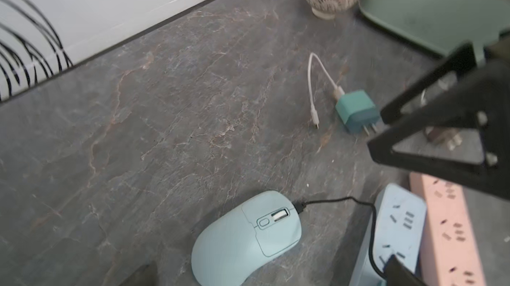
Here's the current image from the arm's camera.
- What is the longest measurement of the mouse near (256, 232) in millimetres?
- 107mm
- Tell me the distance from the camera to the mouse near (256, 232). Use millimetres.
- 220mm
